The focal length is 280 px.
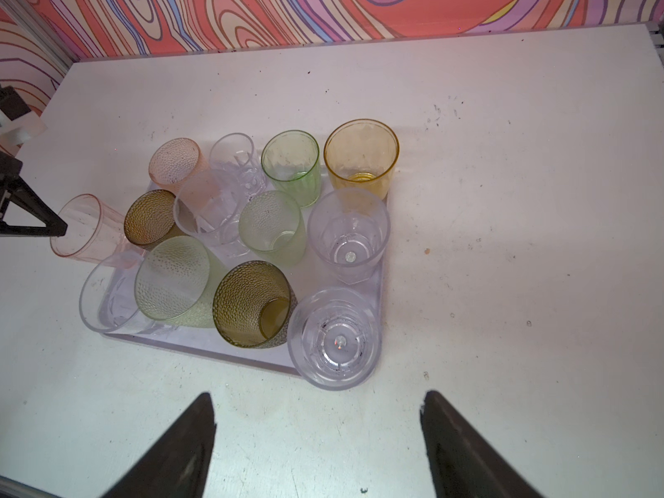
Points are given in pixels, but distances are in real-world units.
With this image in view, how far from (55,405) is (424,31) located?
2.606ft

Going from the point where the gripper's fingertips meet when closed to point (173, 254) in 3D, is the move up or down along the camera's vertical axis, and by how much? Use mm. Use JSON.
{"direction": "up", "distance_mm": 45}

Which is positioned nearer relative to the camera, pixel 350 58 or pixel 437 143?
pixel 437 143

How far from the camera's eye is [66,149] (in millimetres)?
517

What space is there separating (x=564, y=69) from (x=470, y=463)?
1.883 feet

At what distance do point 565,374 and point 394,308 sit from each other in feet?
0.57

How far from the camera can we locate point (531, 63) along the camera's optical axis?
454 mm

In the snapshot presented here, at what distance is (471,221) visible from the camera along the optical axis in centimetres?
36.9

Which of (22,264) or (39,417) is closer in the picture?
(39,417)

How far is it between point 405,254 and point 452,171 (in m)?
0.14

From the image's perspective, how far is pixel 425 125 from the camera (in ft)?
1.42

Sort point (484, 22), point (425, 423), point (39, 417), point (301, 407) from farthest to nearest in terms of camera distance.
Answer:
point (484, 22) → point (39, 417) → point (301, 407) → point (425, 423)

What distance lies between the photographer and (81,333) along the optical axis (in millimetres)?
370

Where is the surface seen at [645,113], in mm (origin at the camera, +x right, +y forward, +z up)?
(414, 400, 168)

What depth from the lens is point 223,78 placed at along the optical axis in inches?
20.94

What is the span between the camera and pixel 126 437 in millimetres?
317

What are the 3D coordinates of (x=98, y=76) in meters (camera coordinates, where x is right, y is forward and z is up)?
(-0.525, 0.593, 0.363)

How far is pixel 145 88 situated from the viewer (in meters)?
0.55

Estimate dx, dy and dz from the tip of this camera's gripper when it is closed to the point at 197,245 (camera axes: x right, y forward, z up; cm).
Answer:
(-12.5, 17.2, 5.4)

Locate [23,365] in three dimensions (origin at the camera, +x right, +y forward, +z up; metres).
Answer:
(-0.432, 0.363, -0.153)

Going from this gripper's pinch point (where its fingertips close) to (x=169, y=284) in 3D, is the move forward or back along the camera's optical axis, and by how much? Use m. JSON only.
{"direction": "forward", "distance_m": 0.166}

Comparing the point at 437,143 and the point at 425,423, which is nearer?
the point at 425,423

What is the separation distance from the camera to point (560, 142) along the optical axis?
1.305 ft

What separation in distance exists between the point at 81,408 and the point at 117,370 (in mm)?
58

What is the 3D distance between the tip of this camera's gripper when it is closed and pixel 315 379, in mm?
156

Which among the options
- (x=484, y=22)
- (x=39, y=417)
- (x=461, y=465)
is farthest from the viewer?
(x=484, y=22)

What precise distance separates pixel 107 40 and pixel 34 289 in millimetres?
542
